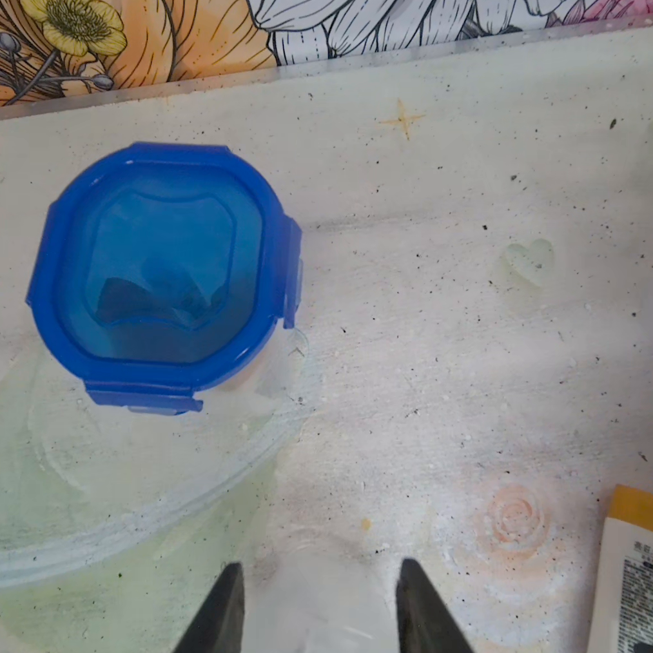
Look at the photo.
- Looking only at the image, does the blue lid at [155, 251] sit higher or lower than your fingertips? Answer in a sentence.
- The blue lid at [155, 251] is higher in the image.
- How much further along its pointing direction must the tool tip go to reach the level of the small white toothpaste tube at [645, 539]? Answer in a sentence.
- To be level with the small white toothpaste tube at [645, 539], the gripper must still advance 9.8 centimetres.
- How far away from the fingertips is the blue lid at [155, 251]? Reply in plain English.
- Distance from the fingertips to the blue lid at [155, 251]: 10.8 centimetres.
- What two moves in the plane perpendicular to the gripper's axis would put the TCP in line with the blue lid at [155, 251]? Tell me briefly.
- The gripper should go 5.6 centimetres left and 4.8 centimetres up.
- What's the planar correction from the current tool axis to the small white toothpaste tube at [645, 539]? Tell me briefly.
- Go 16.9 centimetres right and 10.2 centimetres down.
